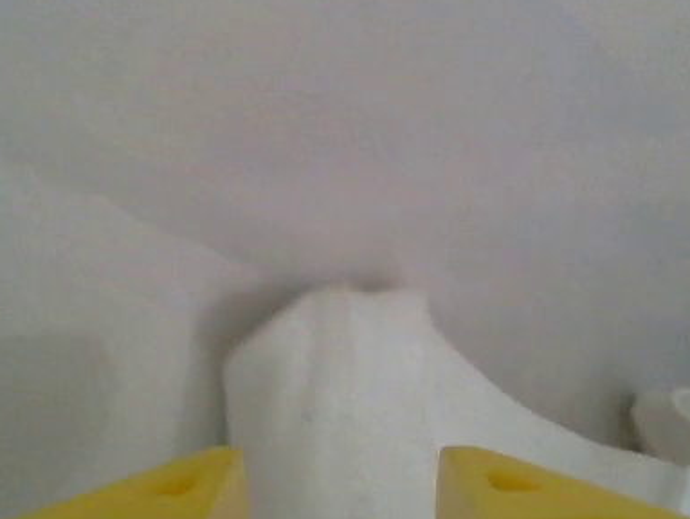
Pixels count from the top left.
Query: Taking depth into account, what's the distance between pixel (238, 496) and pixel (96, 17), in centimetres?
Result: 8.6 centimetres
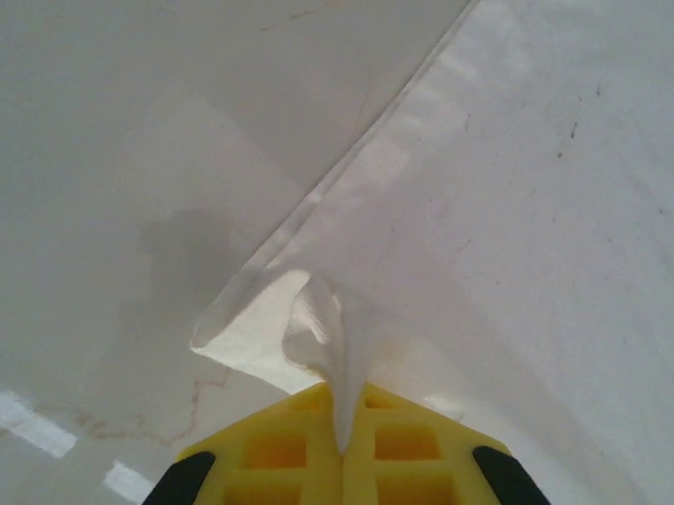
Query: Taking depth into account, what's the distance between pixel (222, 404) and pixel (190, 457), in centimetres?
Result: 10.6 centimetres
